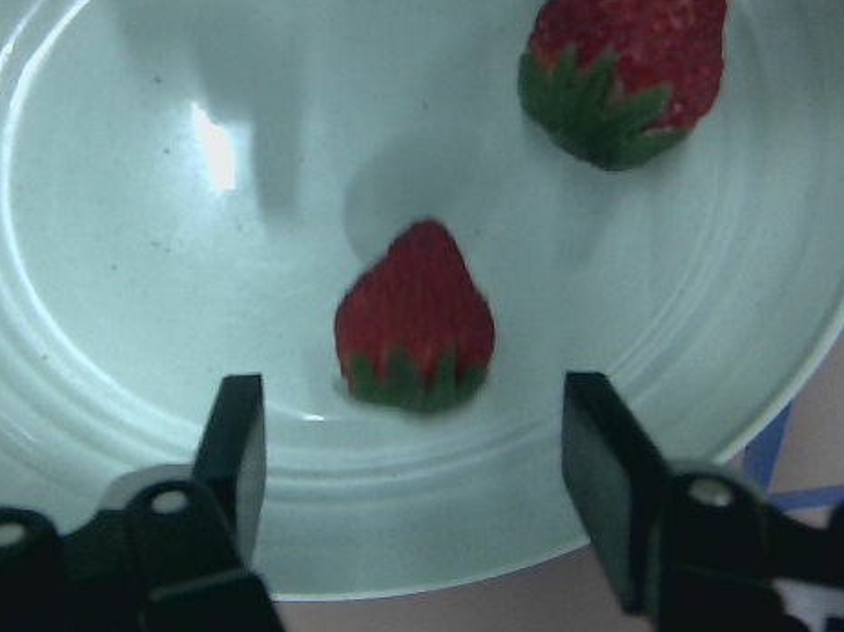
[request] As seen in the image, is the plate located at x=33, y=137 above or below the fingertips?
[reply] The plate located at x=33, y=137 appears above the fingertips in the image.
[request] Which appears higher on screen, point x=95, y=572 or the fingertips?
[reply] In the shot, the fingertips appear higher than point x=95, y=572.
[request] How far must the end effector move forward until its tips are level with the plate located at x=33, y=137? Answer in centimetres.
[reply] Looks like 0.9 cm.
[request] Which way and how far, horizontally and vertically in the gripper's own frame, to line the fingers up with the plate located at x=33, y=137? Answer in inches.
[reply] It's 2.8 in left and 2.0 in up.
